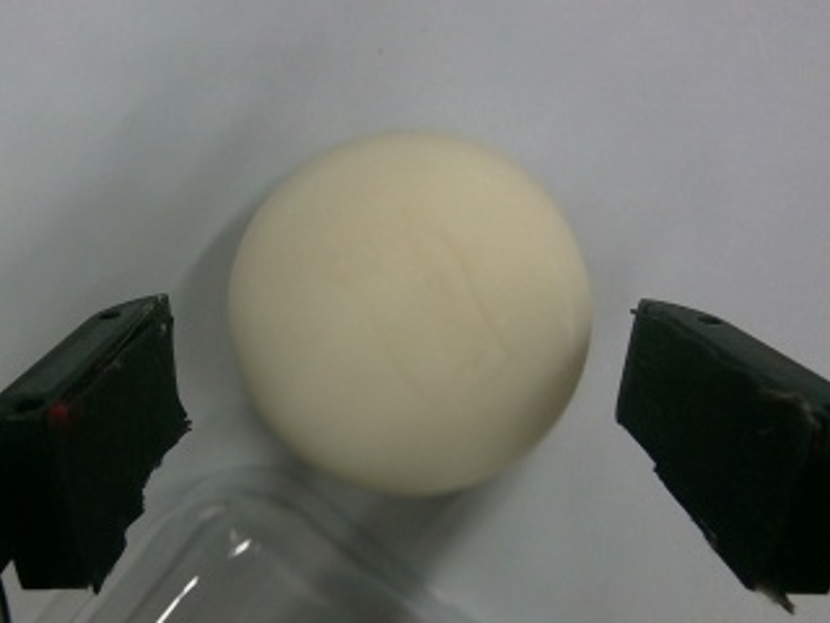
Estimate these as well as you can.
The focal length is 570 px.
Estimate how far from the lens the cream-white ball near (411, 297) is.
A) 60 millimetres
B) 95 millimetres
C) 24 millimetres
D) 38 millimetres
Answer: B) 95 millimetres
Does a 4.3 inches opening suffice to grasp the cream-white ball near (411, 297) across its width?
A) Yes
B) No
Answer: A) Yes
